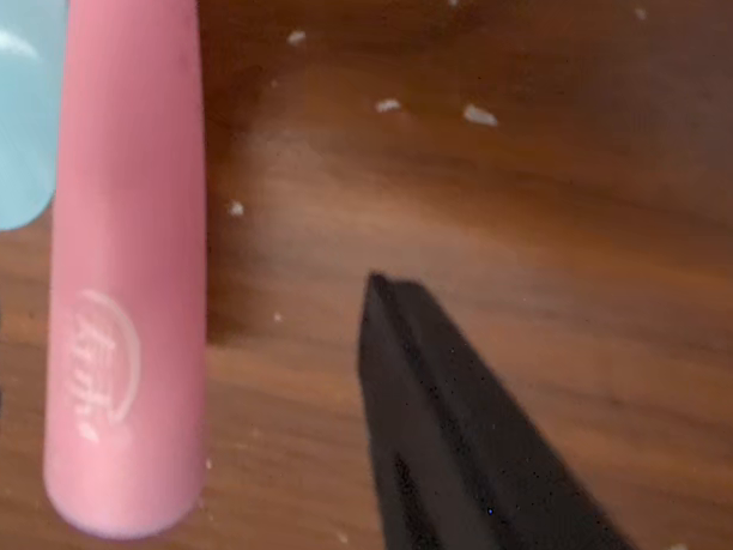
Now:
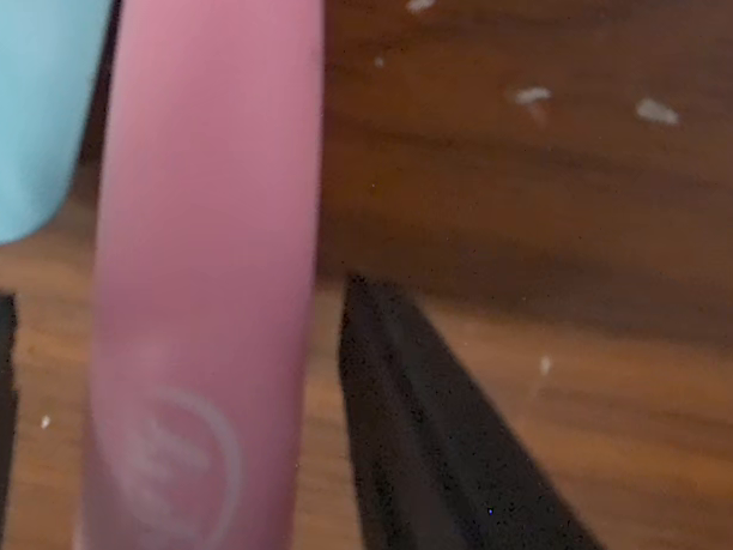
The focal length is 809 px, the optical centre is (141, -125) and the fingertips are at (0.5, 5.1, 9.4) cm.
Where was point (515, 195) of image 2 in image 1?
[388, 187]
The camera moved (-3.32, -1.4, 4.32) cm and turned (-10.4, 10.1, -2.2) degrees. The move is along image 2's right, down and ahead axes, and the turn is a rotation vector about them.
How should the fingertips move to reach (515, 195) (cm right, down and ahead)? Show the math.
Match in image 1: (388, 187)
Lens distortion: small
Corrected for the turn = (388, 187) rotated by (10.4, -10.1, 2.2) degrees = (222, 26)
Disparity in x = 222 - 515 = -293 px
Pixels from centre = 222 - 141 = 81 px
Depth = (focal length * move right - pixels from centre * move ahead) / disparity = (809 * (-3.32) - 81 * 4.32) / (-293) = (-2685.88 - 349.92) / (-293) = -3035.8 / (-293) = 10.4 cm
Right of the camera ~ 4.8 cm
Down from the camera ~ 3.8 cm
From the fingertips = (right, down, depth) - fingertips = (4.8, 3.8, 10.4) - (0.5, 5.1, 9.4) = (4.3, -1.3, 1.0) cm
Between the fingers? maybe
